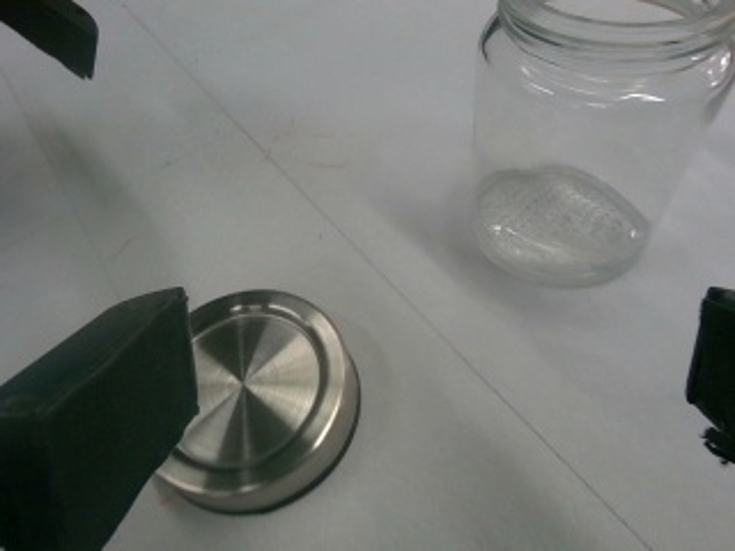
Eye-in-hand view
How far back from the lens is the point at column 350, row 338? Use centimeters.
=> Approx. 18.9 centimeters.
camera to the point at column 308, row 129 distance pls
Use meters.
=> Approx. 0.268 meters.
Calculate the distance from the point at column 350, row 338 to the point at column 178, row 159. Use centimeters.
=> Approx. 14.7 centimeters.
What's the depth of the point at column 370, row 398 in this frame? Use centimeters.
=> Approx. 17.3 centimeters.
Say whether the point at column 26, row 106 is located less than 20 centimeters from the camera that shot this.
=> Nope.
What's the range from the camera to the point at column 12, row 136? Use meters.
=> Approx. 0.293 meters.
